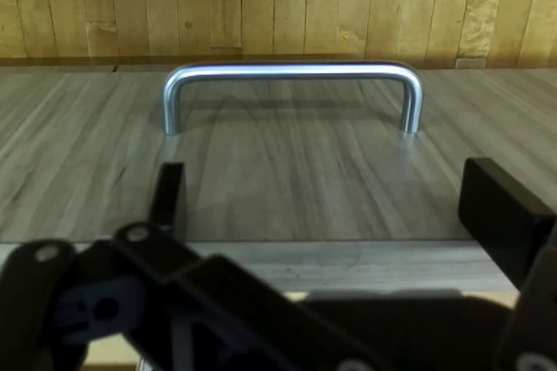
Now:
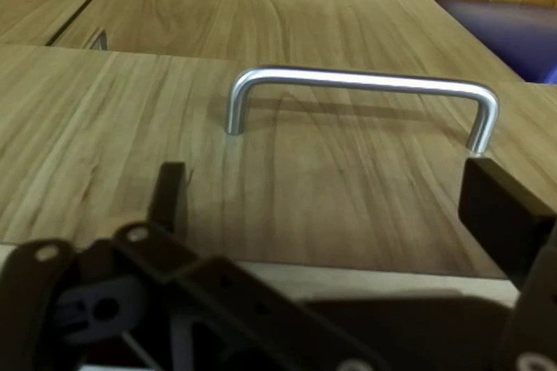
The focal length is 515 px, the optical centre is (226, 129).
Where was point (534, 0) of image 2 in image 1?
[497, 66]
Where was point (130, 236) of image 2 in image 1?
on the gripper
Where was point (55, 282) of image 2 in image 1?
on the gripper
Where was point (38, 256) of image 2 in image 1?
on the gripper
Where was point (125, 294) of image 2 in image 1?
on the gripper
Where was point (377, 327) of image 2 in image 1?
on the gripper
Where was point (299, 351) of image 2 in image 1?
on the gripper
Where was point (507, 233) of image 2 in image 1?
on the gripper
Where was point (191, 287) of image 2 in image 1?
on the gripper
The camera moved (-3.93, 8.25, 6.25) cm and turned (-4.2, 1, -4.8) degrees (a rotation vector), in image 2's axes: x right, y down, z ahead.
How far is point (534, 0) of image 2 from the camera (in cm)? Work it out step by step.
In image 1: (497, 66)
Lens distortion: small
With the camera's turn undone = (497, 66) rotated by (4.2, -1, 4.8) degrees = (494, 51)
Parallax in y = 51 - 0 = 51 px
Pixels from centre = 51 - 129 = -78 px
Depth = (focal length * move down - pixels from centre * move ahead) / parallax = (515 * 8.25 - (-78) * 6.25) / 51 = (4248.75 - (-487.5)) / 51 = 4736.25 / 51 = 92.9 cm
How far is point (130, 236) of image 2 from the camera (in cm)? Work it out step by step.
In image 1: it moves with the camera, so can't triangulate
Depth ~ 11.5 cm
